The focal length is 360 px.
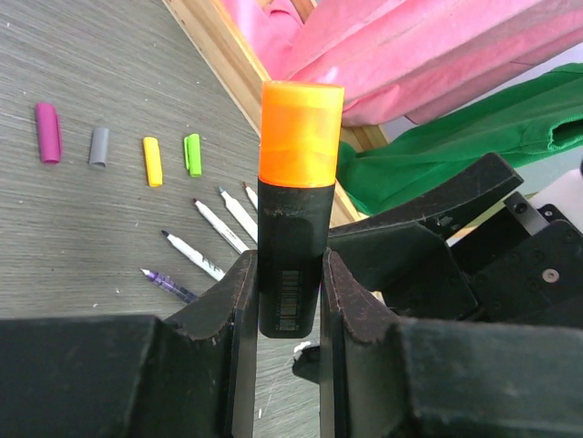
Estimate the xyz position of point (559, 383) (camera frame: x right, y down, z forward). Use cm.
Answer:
(2.4, 1.4, 3.1)

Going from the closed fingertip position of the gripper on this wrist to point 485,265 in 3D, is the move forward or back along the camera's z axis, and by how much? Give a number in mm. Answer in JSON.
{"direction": "forward", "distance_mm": 31}

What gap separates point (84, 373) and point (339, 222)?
1.519 ft

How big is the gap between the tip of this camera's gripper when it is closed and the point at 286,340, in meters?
0.277

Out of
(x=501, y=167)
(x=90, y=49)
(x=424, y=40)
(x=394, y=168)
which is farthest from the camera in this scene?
(x=394, y=168)

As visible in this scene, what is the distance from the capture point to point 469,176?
17.9cm

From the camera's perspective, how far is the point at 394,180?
45.6cm

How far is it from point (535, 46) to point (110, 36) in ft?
1.639

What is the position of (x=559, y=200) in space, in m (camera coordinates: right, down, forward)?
(0.130, -0.010, 0.172)

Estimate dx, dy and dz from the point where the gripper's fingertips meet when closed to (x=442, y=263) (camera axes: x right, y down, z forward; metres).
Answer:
(0.082, 0.006, 0.039)

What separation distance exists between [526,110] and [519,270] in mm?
367

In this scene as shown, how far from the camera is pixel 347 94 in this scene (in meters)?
0.461

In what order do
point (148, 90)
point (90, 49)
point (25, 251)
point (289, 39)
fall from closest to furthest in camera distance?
point (25, 251)
point (90, 49)
point (148, 90)
point (289, 39)

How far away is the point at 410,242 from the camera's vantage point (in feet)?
0.594

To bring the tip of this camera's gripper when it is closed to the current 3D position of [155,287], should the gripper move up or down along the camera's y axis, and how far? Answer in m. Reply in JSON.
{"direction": "down", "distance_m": 0.039}

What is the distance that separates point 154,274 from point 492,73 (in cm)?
51.6

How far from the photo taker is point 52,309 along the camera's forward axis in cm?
23.4

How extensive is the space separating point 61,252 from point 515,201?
28.3cm

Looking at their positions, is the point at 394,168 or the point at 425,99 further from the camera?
the point at 425,99

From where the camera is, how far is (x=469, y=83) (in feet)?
1.709

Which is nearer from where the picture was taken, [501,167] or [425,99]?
[501,167]

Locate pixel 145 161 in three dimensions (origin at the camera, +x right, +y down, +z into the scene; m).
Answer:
(-0.128, -0.051, 0.312)

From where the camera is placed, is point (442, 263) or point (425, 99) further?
point (425, 99)

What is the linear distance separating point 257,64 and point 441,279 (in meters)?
0.303

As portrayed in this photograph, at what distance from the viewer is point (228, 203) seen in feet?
1.215

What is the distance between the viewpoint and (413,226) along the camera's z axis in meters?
0.173

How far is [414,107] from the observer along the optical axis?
0.556 m
